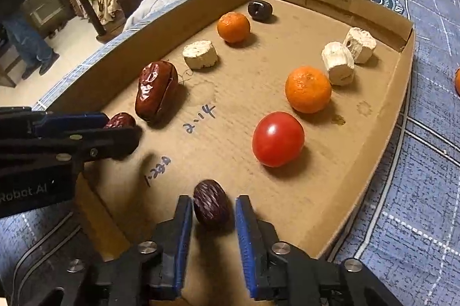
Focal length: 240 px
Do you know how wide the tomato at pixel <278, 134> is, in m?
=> 0.030 metres
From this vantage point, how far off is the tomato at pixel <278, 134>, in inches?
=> 4.8 inches
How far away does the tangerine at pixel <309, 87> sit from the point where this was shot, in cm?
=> 13.8 centimetres
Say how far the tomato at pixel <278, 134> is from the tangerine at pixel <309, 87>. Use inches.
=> 1.7 inches
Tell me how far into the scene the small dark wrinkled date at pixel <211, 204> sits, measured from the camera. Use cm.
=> 11.6 centimetres
